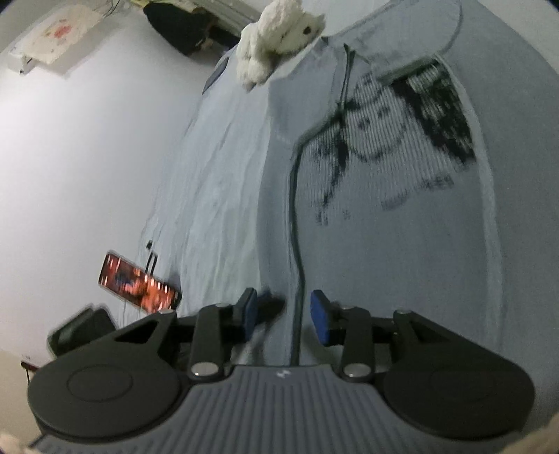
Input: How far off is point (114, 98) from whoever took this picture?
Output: 1.5 m
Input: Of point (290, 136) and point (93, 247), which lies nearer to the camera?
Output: point (290, 136)
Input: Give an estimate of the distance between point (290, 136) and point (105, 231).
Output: 1.6 m
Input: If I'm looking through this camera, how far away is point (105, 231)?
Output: 1.4 m
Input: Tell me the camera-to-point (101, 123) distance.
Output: 1.4 m
